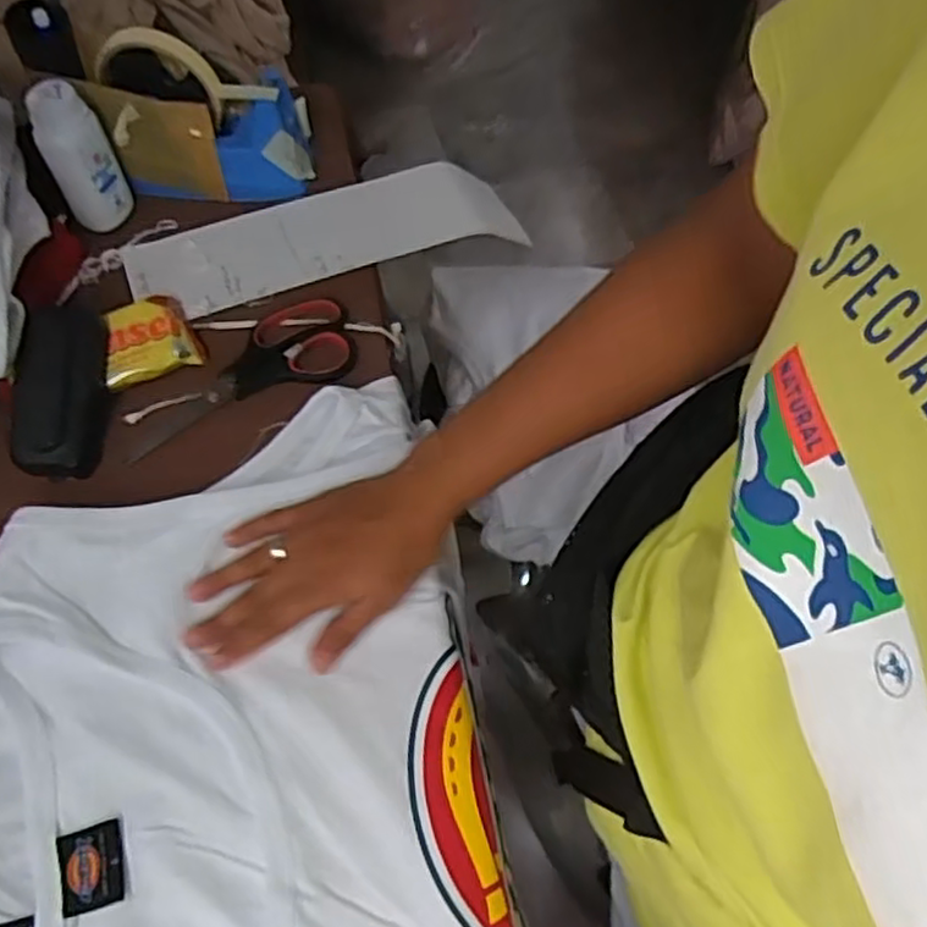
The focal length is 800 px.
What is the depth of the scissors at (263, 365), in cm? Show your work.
Opposite edges: (121, 420), (349, 330)
True size across the line of sight ≈ 16.6 cm
Apparent size = √((349 - 121)² + (420 - 330)²) = 245 px
Distance = focal length × true size / apparent size = 800 × 16.6 / 245 = 54.2 cm
